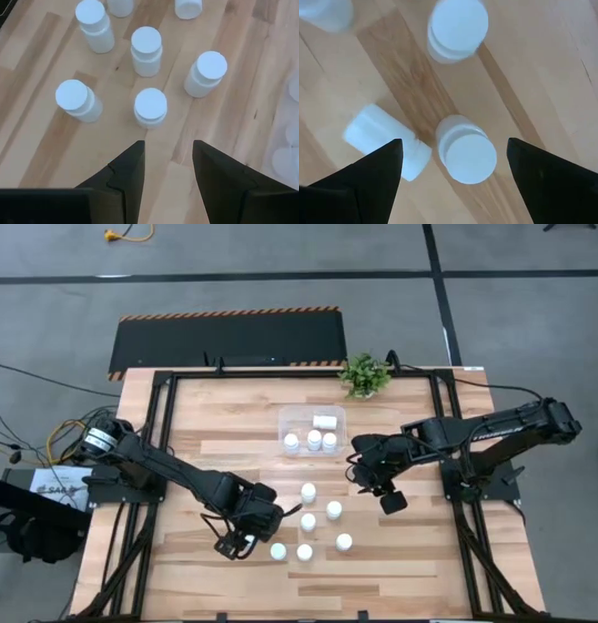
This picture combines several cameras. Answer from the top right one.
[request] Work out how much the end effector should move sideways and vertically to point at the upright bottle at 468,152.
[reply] Right 0.9 cm, then down 1.7 cm.
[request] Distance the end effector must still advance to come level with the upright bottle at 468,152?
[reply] 2.4 cm.
